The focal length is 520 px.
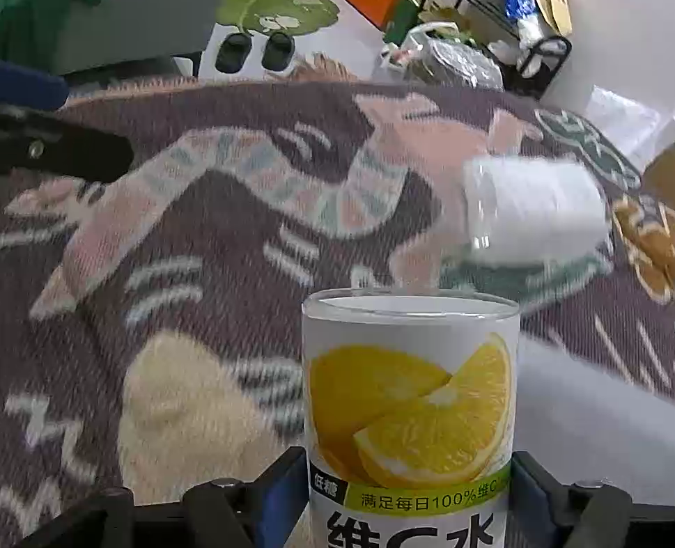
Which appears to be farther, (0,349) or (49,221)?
(49,221)

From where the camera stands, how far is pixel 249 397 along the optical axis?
227 millimetres

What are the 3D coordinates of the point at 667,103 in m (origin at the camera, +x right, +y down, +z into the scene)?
(1.081, -0.619, 1.432)

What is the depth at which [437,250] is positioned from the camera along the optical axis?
0.324 m

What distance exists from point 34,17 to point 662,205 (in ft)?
4.932

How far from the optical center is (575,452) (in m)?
0.216

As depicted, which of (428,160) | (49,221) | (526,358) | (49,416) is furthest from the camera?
(428,160)

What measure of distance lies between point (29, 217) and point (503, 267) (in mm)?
293

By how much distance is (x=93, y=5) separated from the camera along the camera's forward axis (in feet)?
3.978

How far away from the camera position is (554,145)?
1.561ft

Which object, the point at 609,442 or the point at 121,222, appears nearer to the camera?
the point at 609,442

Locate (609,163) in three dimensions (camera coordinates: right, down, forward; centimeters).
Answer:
(28.9, -12.8, 50.1)

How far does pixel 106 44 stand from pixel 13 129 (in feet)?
5.005

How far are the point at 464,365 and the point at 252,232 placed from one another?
210 millimetres

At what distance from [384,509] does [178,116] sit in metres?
0.315

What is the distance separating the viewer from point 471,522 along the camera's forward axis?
0.100 m

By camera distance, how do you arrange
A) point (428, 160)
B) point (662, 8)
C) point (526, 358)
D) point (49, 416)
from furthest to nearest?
point (662, 8) > point (428, 160) > point (526, 358) > point (49, 416)

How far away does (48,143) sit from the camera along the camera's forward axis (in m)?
0.142

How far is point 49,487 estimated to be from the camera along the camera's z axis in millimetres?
175

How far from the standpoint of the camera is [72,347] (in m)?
0.216

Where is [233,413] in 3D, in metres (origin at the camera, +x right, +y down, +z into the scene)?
(-0.047, 0.060, 0.220)

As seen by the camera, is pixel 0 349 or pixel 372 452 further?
pixel 0 349

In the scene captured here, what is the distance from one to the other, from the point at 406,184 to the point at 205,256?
0.155 meters
